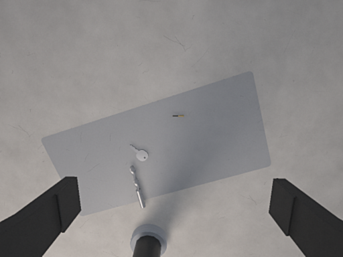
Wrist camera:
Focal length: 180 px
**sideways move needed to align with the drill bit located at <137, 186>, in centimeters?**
8.3 centimeters to the left

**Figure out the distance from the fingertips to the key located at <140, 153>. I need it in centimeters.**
30.3 centimeters

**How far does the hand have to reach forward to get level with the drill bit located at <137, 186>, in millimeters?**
278 millimeters

